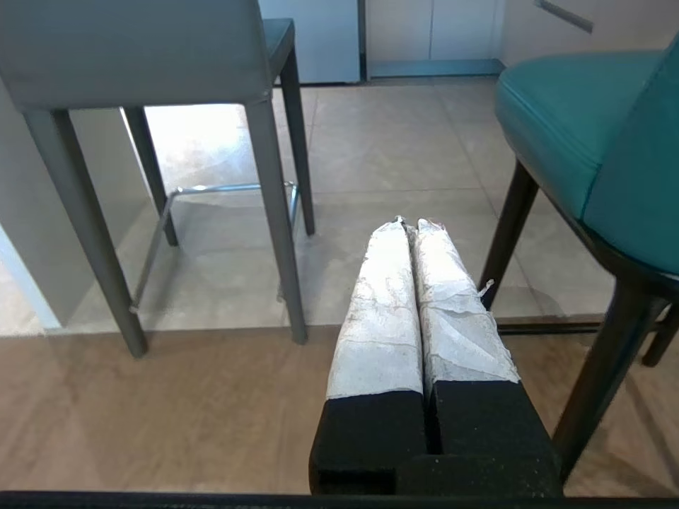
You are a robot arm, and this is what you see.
### What's the camera's distance to the surface at (56,157)?
77.3 centimeters

### Where along the depth axis is the surface at (304,47), counting from the camera?
240.0 centimeters

### The surface at (26,90) is how far from the camera?
71.0 centimeters

### How much farther from the camera is the surface at (556,350) than the surface at (277,454)?
14.3 centimeters

### In terms of distance from the camera, does the surface at (414,85) exceed the surface at (290,323)? True or false?
true

### Compute the norm of the vector from the surface at (414,85) to the surface at (277,454).
213.7 centimeters

